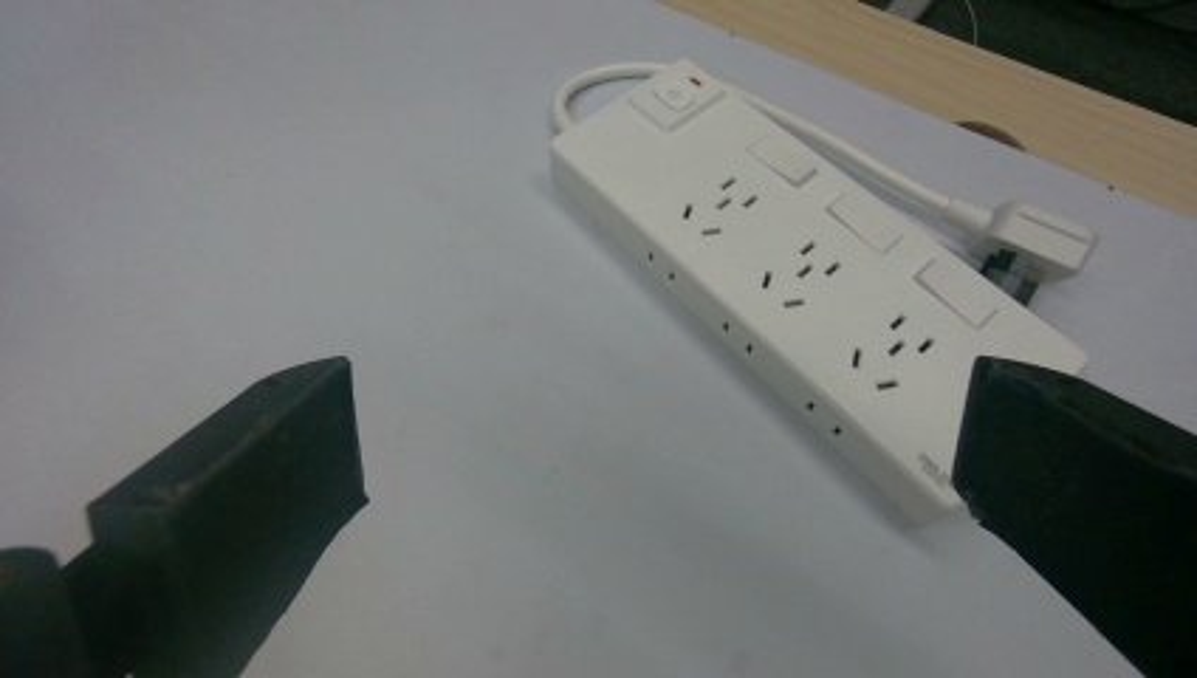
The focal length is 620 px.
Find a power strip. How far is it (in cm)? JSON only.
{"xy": [853, 312], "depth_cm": 22.9}
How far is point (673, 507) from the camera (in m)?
0.222
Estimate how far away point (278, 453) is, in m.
0.071
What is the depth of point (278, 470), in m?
0.071
